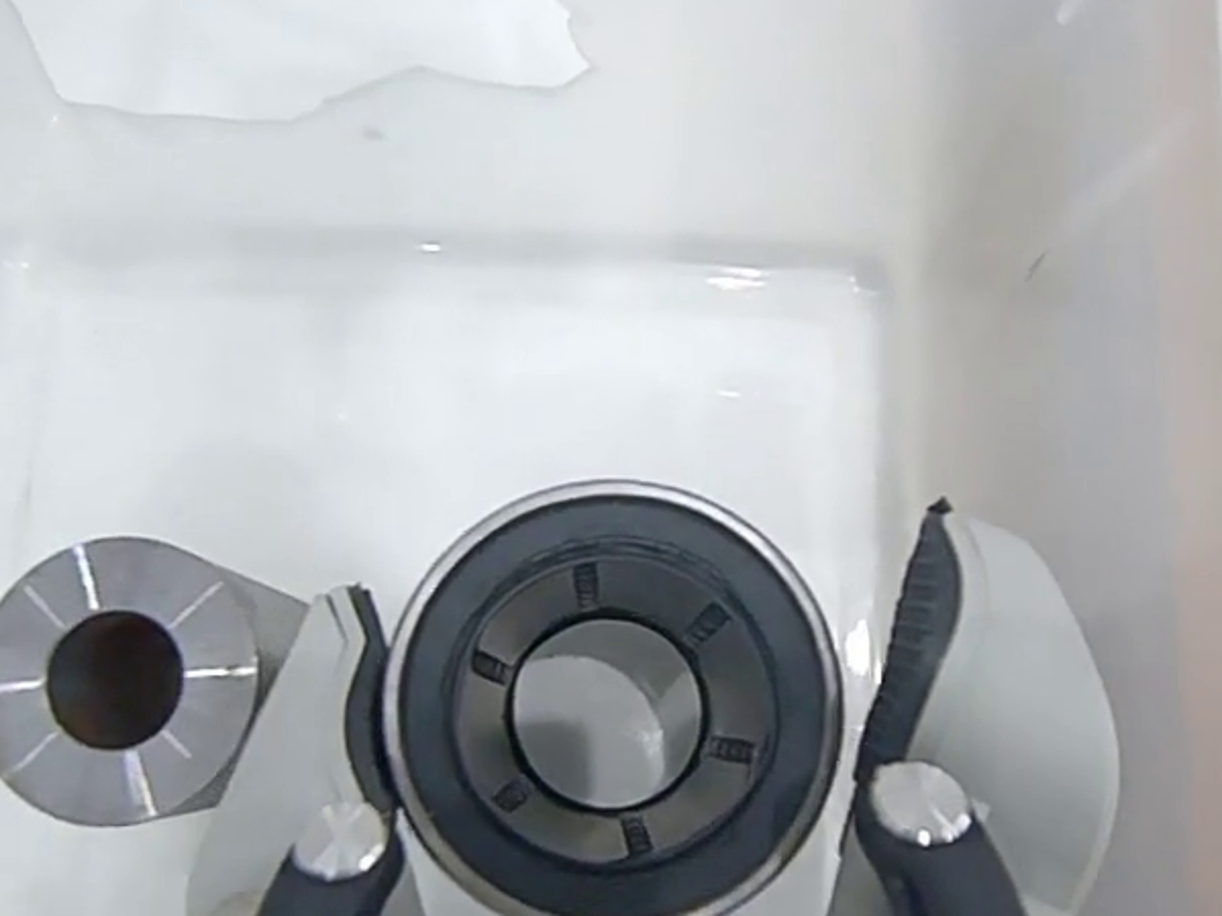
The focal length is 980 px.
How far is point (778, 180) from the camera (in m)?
0.170
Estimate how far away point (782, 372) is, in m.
0.191
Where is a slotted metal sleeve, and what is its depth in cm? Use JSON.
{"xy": [9, 721], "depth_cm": 12.6}
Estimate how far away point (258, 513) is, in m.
0.182
